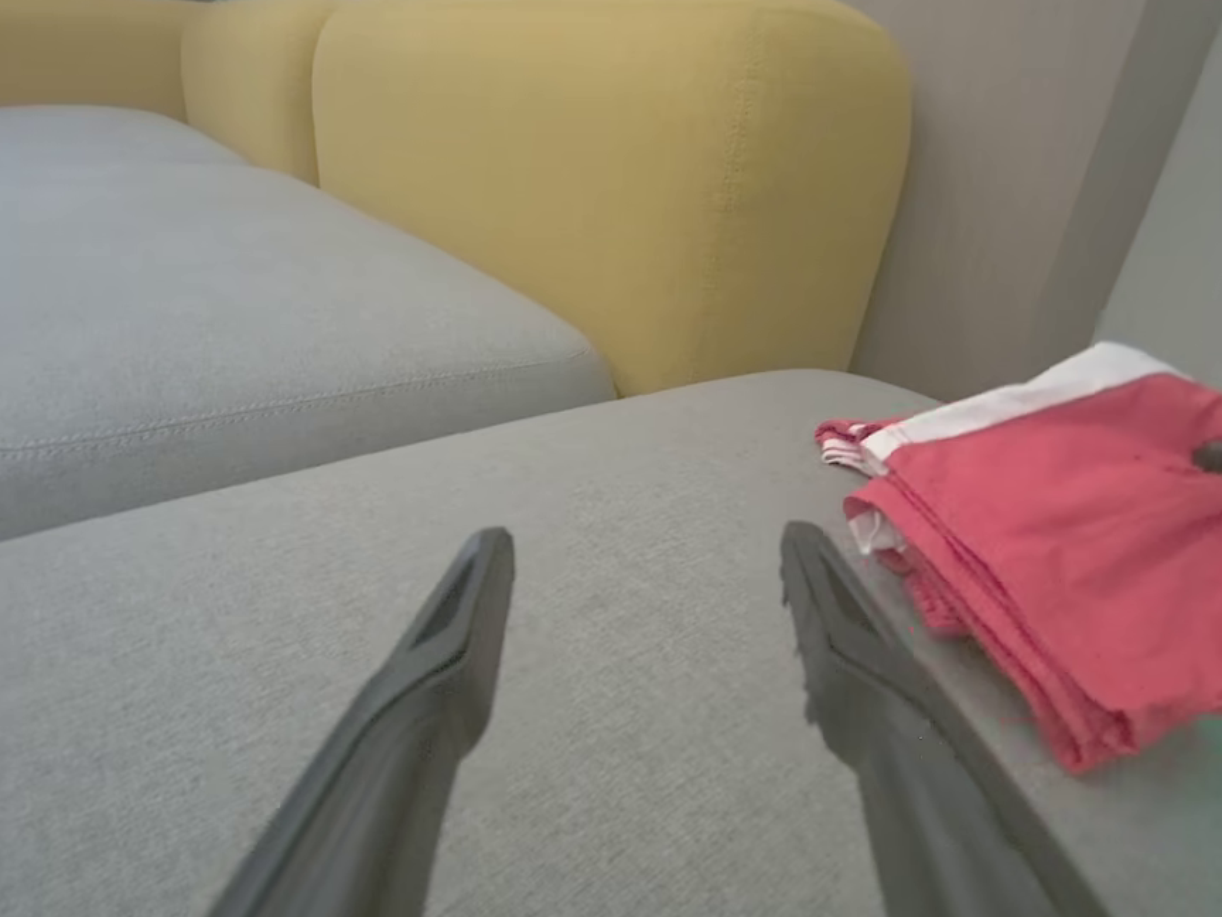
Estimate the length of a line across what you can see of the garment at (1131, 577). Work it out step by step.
True span ≈ 15.2 cm
Opposite edges: (1063, 363), (1179, 725)
Span in pixels = √((1179 - 1063)² + (725 - 363)²) = 380 px
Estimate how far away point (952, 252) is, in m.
0.79
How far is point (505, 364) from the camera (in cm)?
64.1
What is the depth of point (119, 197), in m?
0.91
